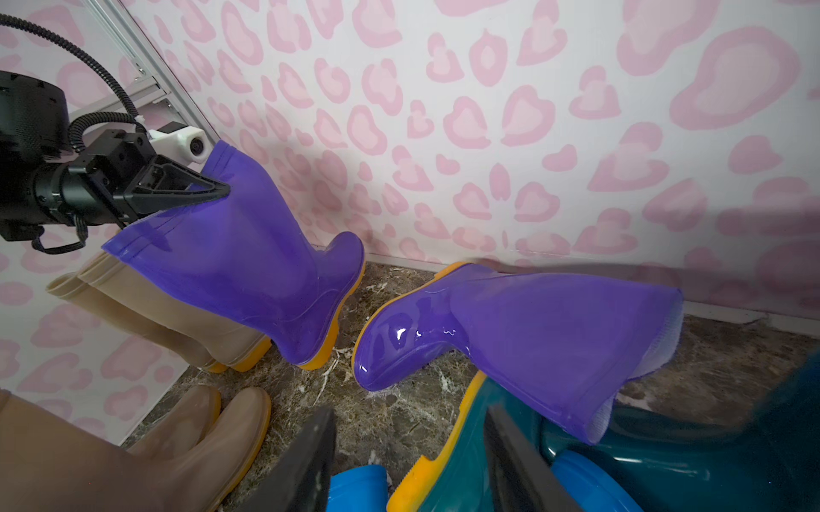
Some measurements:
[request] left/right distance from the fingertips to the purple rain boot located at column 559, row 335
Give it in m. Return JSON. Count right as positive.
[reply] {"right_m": 0.133}
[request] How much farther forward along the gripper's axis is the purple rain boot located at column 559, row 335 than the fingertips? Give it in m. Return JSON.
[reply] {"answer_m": 0.135}
